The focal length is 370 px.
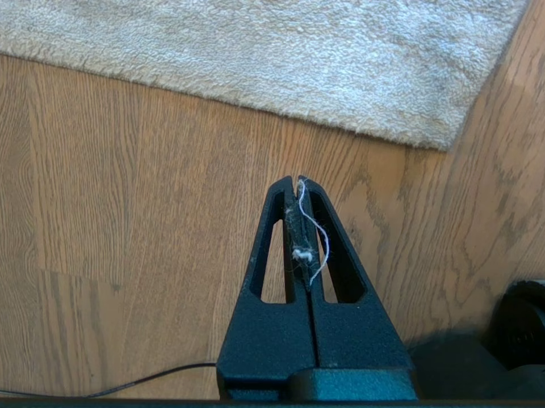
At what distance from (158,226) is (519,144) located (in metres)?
0.449

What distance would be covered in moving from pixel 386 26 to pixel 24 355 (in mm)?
700

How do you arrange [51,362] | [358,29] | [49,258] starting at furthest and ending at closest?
[51,362], [49,258], [358,29]

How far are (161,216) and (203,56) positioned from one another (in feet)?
0.676

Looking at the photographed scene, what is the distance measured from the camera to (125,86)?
41.3 cm

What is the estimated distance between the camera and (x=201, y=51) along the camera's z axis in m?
0.388

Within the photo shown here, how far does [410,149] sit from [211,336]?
0.385 m

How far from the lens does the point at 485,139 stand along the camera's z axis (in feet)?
1.411

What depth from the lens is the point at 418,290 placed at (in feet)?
1.684

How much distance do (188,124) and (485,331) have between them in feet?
1.654

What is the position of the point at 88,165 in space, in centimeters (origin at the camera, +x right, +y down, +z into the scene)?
(-22.8, -4.8, 45.1)

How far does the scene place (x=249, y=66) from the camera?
1.283 ft

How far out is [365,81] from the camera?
0.380 metres

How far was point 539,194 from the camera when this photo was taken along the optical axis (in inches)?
17.88

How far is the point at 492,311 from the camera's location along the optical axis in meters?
0.524

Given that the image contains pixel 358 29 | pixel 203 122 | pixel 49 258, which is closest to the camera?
pixel 358 29

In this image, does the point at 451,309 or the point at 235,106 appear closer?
the point at 235,106

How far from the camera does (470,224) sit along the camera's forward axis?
47.2 cm

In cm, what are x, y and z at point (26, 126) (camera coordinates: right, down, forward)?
(-29.6, -9.4, 43.4)

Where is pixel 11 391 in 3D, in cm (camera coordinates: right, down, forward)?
(-44.5, 31.9, 60.7)

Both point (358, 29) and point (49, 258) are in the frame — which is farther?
point (49, 258)

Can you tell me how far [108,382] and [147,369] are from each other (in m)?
0.078
